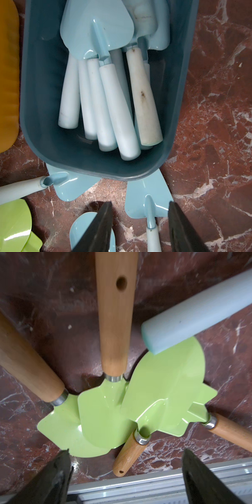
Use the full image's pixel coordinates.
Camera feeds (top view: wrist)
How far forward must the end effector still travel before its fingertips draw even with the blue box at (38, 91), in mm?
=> Looks like 101 mm.
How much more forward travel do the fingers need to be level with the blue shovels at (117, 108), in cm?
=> I'd say 8.7 cm.
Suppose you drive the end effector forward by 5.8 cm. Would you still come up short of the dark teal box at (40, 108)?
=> Yes
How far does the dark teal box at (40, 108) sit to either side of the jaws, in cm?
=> I'd say 12.1 cm left.
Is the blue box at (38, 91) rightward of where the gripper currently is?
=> No
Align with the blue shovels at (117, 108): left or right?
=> Left, that's it.
